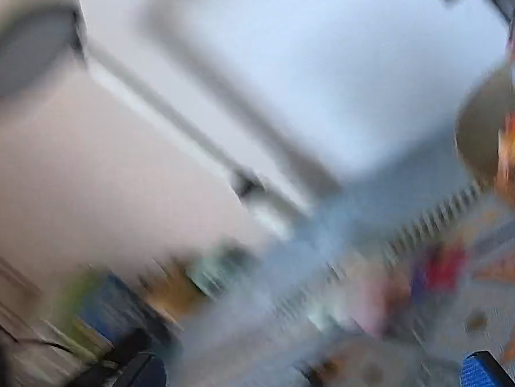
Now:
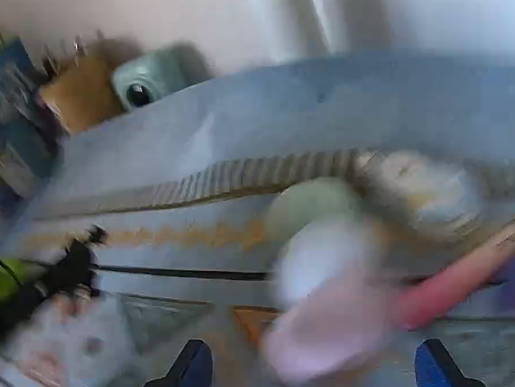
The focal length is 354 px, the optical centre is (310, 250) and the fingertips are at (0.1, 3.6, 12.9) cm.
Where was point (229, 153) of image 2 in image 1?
[282, 299]
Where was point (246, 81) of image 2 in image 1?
[271, 254]
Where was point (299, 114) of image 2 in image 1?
[309, 262]
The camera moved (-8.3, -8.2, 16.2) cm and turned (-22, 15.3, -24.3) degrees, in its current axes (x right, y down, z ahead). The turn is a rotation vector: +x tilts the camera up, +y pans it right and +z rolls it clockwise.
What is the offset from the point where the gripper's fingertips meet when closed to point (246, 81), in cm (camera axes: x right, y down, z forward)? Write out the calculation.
In image 1: (271, 254)
Lens distortion: too large to triangulate
Estimated depth ≈ 26.9 cm
Right of the camera ≈ -5.4 cm
Down from the camera ≈ -14.2 cm
From the fingertips = (right, down, depth) - fingertips = (-5.4, -14.2, 26.9) - (0.1, 3.6, 12.9) = (-5.5, -17.8, 14.0) cm
Between the fingers? no
